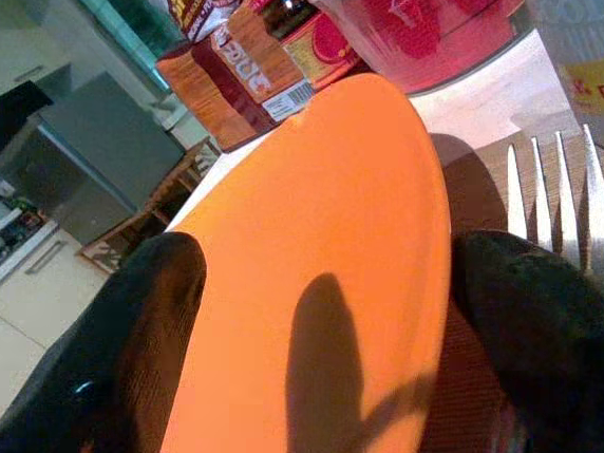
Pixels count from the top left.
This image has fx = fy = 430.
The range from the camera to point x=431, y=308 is 3.1 in.
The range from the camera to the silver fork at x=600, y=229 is 4.3 in.
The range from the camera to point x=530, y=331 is 2.7 in.
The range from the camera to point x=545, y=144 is 5.9 in.
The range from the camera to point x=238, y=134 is 18.1 in.
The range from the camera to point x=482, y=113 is 7.9 in.
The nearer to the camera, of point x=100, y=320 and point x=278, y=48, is point x=100, y=320.
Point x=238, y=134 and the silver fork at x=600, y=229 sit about 15.5 in from each other.
